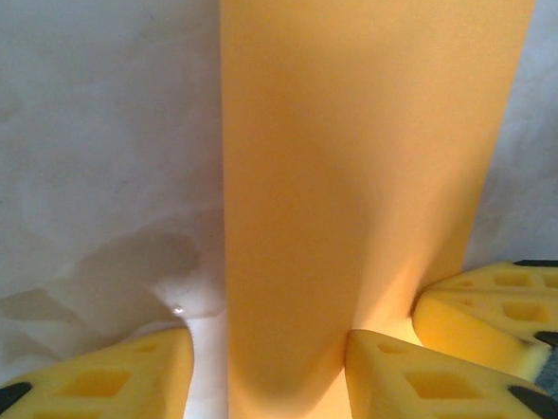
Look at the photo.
point 160,173 compared to point 502,182, nearer ... point 160,173
point 523,381 depth value ... 68mm
point 60,291 camera depth ... 72mm
measured distance point 362,379 to point 523,381 ... 30mm
point 283,222 depth (from camera) ... 90mm
depth to point 536,339 ... 93mm
point 502,182 to point 160,173 straight line ... 107mm
